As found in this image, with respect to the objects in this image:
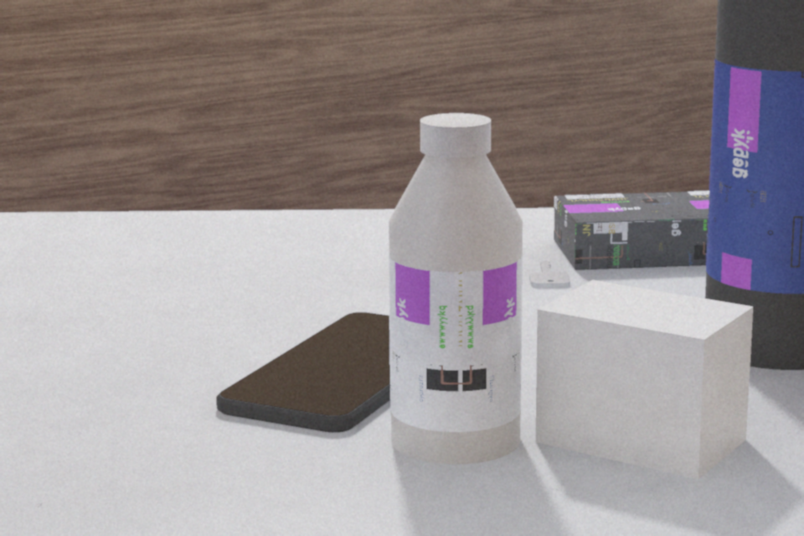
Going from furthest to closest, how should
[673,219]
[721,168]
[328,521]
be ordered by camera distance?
[673,219] → [721,168] → [328,521]

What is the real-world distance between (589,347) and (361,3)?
262.4 centimetres

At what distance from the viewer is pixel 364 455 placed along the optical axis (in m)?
0.729

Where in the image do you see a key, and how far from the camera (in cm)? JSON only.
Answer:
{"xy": [548, 277], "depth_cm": 97.9}

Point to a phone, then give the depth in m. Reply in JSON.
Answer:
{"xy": [320, 378], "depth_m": 0.799}

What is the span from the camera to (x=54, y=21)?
2.983 meters

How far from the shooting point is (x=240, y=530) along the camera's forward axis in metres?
0.656

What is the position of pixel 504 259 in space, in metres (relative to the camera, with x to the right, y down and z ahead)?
(0.043, -0.004, 0.701)

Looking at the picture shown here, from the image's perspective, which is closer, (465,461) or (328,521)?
(328,521)

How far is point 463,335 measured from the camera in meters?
0.702

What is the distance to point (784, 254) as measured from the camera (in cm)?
81.3

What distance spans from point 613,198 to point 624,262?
6.2cm

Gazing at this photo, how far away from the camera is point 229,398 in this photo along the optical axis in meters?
0.775

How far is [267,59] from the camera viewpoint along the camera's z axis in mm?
3204

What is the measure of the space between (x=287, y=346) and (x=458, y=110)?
8.537 feet

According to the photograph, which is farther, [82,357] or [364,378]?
[82,357]

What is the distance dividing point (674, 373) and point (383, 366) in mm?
173

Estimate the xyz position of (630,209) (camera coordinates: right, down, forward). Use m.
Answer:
(0.141, -0.036, 1.024)

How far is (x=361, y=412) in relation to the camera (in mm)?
763
